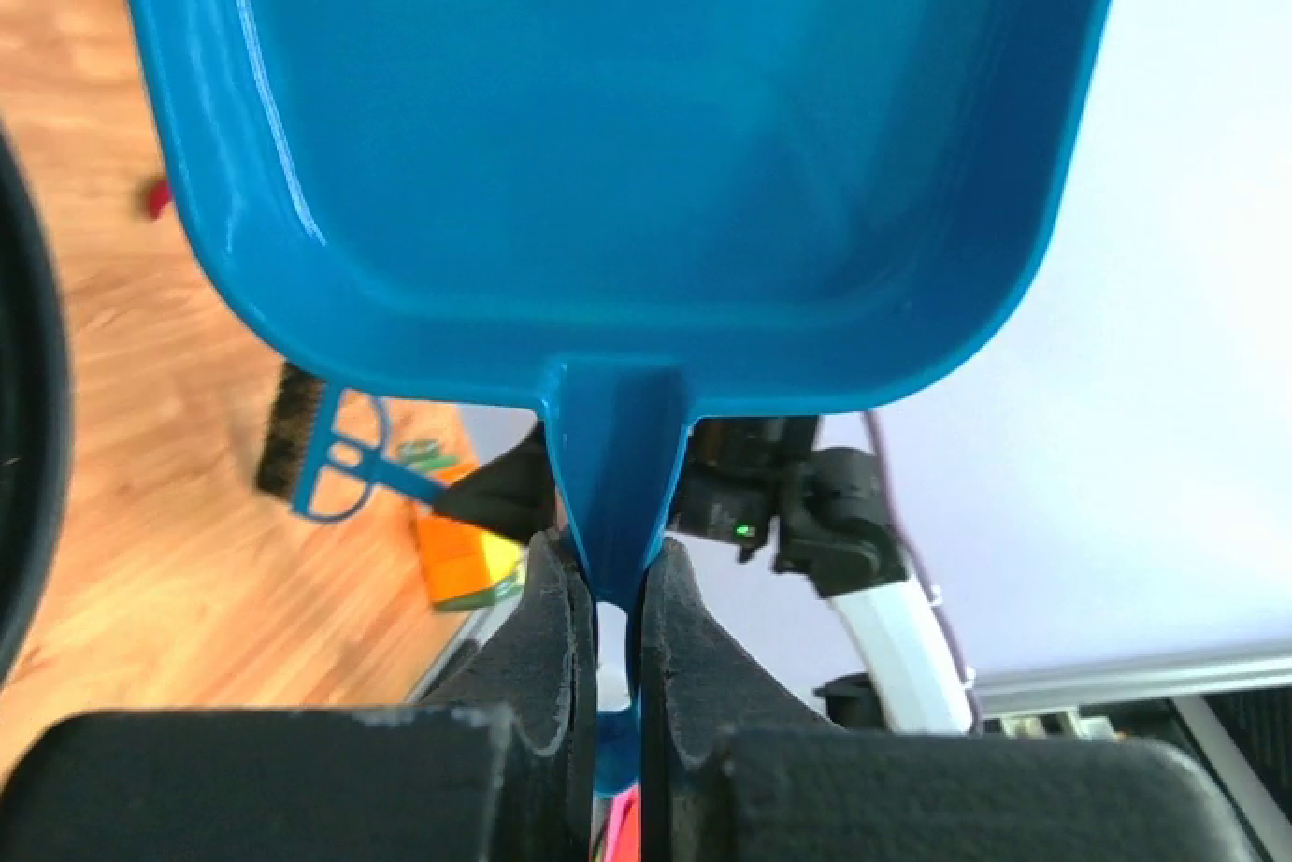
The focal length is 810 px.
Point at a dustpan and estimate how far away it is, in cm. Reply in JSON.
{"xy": [638, 215], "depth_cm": 12.5}
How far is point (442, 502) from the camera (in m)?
0.521
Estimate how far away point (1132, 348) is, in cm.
75.8
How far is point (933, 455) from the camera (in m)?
0.835
